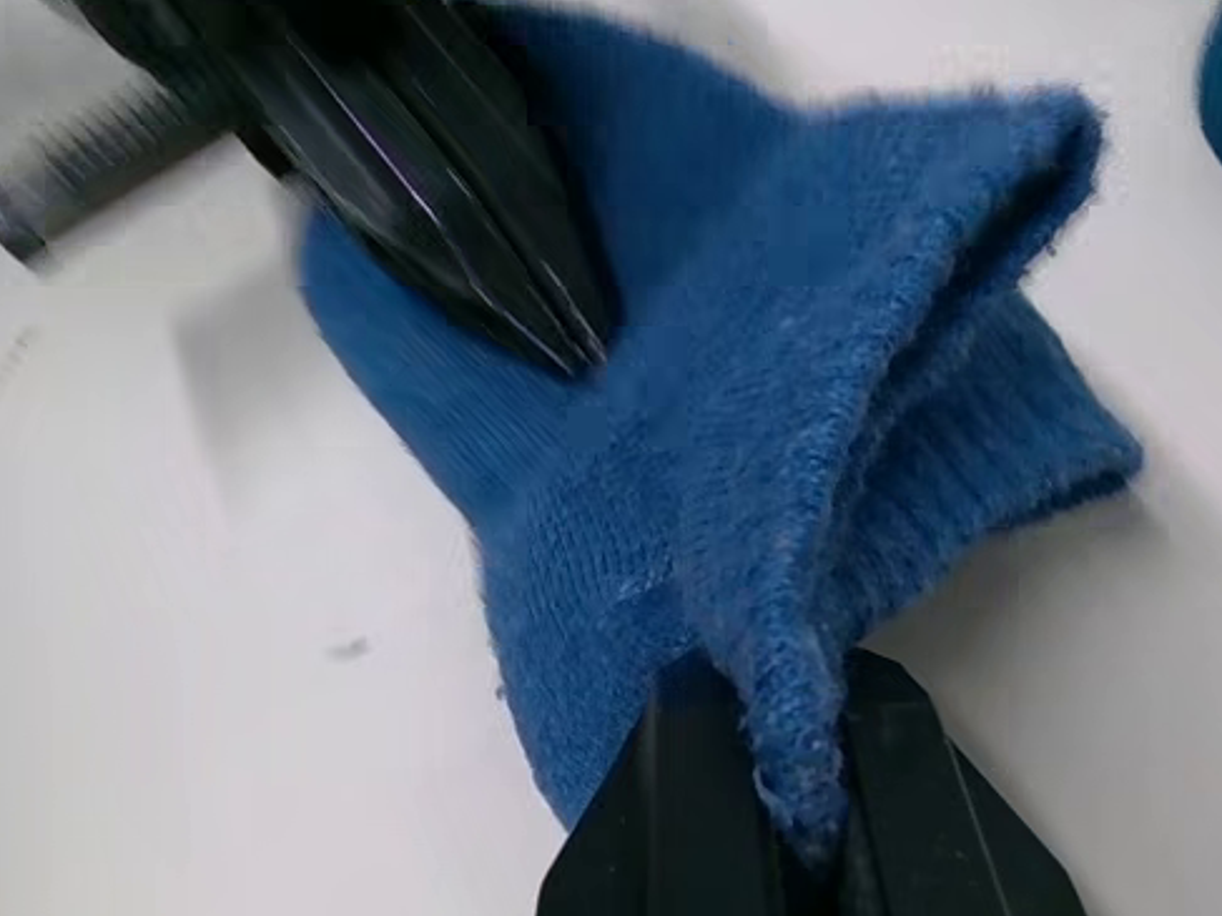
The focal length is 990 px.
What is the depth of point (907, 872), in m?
0.062
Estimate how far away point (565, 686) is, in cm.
11.1
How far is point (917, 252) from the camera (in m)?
0.079
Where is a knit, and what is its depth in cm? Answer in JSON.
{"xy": [834, 397], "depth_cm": 7.8}
